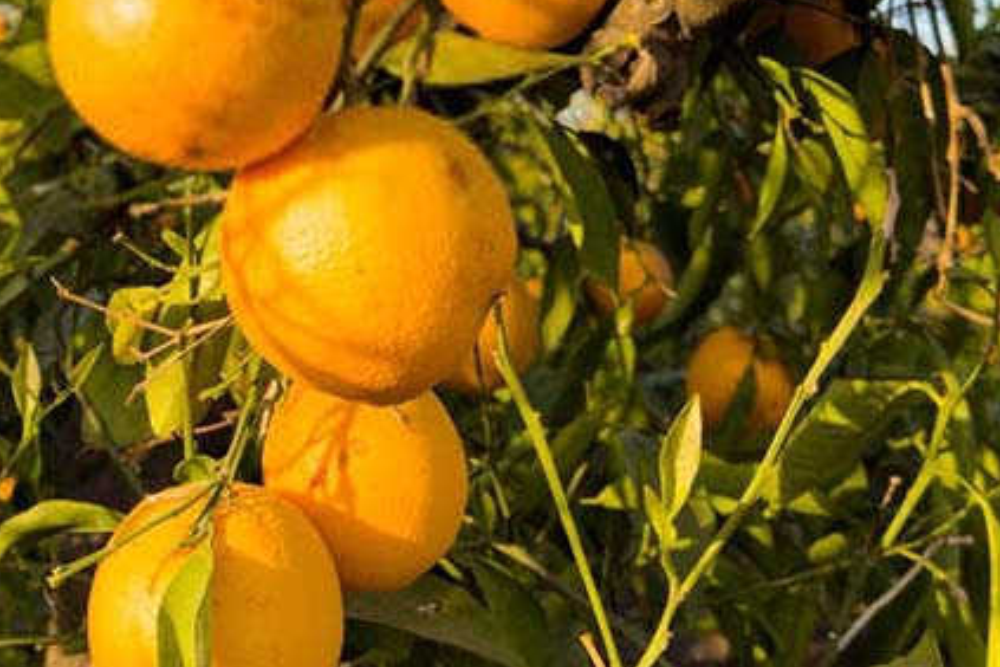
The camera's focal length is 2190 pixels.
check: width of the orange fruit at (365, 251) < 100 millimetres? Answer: yep
